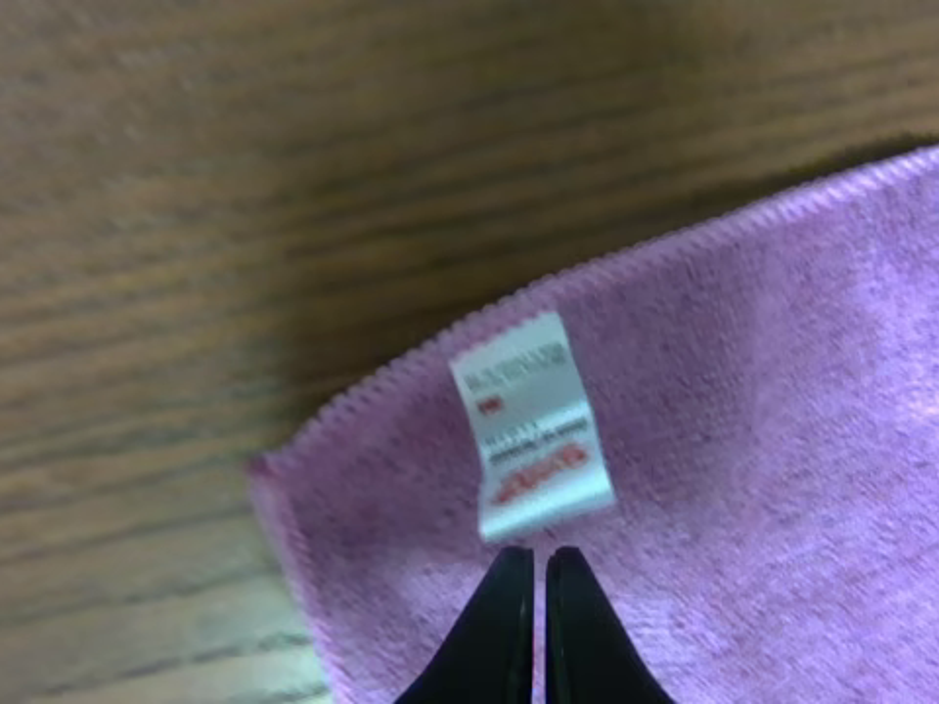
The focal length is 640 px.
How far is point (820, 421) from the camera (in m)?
0.115
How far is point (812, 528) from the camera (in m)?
0.116
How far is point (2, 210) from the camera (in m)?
0.102
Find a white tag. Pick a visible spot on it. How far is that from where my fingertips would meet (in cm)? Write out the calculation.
Where the fingertips would meet: pixel (530, 578), depth ≈ 9.5 cm
White tag: pixel (517, 374), depth ≈ 10.9 cm
Ahead = object depth - fingertip depth = 10.9 - 9.5 = 1.4 cm
Right of the fingertips ≈ -0.2 cm
Down from the fingertips ≈ -3.0 cm
Total distance = sqrt(ahead^2 + right^2 + down^2) = sqrt(1.4^2 + (-0.2)^2 + (-3.0)^2) = 3.3 cm
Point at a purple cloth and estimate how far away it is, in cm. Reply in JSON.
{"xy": [869, 352], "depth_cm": 11.5}
